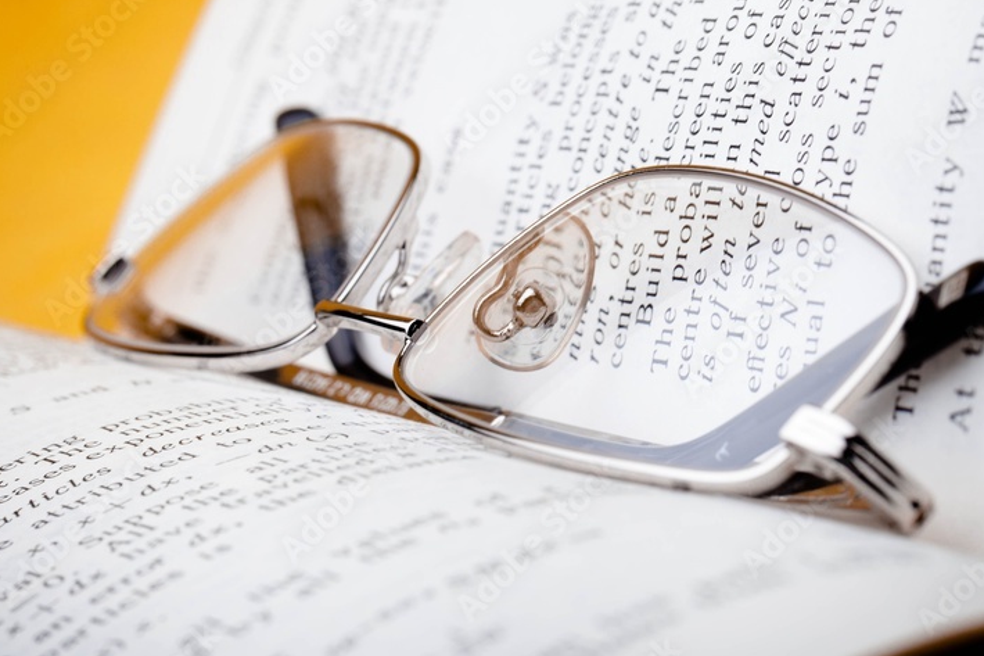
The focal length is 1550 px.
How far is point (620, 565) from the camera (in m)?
0.132
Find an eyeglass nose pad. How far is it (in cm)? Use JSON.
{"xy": [537, 297], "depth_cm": 17.4}
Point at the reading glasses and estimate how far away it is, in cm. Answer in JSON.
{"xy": [557, 311], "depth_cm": 17.3}
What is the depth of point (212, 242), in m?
0.224
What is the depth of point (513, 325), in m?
0.175
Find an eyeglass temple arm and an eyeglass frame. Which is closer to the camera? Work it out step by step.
Eyeglass temple arm: at (326, 268), depth ≈ 20.7 cm
Eyeglass frame: at (764, 477), depth ≈ 14.7 cm
Comparison: 14.7 < 20.7
Closer to the camera: eyeglass frame
